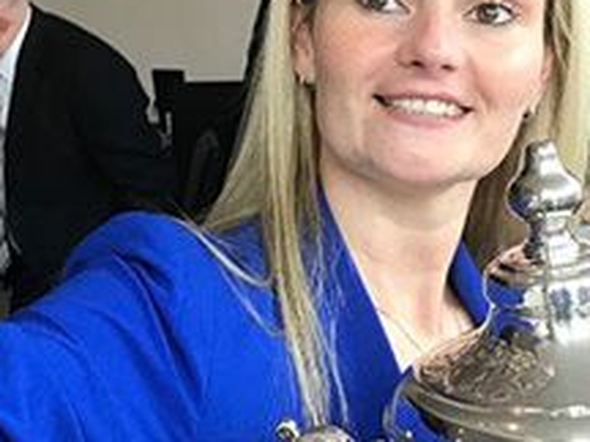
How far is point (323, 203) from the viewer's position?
1.10 metres

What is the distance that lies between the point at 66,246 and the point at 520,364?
234 centimetres

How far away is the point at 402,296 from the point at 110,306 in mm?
271

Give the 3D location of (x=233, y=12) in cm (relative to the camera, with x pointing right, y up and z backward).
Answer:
(-22, 75, -514)

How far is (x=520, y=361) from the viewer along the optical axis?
0.85 metres

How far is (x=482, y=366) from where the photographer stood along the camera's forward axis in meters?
0.85

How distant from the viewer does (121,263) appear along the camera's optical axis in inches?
39.6

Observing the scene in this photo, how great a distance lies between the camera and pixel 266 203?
1.11 meters

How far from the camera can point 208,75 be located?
207 inches

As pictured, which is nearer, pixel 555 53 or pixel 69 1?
pixel 555 53

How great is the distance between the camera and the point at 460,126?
1037mm

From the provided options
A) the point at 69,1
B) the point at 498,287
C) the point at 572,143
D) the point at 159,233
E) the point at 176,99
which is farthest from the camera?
the point at 69,1

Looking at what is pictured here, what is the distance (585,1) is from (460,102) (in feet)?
0.66

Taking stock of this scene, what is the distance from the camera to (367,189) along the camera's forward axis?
109 cm

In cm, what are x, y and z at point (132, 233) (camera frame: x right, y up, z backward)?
(-12, -1, -103)

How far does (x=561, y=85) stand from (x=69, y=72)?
1.96 meters

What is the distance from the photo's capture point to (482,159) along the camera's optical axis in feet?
3.50

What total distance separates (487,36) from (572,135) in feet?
0.83

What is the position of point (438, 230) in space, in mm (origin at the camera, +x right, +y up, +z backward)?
(110, -7, -1133)

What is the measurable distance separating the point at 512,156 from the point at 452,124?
0.27m

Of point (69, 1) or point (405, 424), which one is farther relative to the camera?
point (69, 1)

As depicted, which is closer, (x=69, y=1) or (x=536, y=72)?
(x=536, y=72)

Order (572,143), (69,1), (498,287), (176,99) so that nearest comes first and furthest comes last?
1. (498,287)
2. (572,143)
3. (176,99)
4. (69,1)
